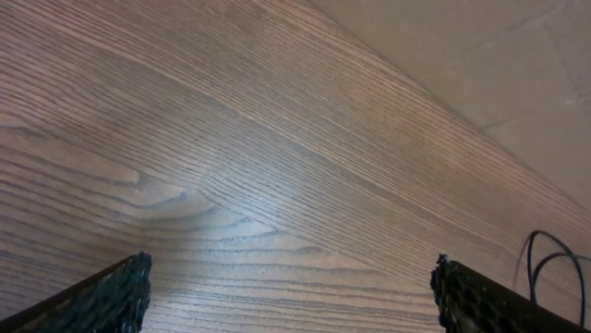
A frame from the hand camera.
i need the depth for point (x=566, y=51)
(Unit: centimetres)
30.6

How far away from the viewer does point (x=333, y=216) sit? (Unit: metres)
0.325

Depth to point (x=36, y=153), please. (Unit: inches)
8.7

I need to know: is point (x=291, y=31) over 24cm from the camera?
Yes.

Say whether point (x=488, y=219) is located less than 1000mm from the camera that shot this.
Yes.

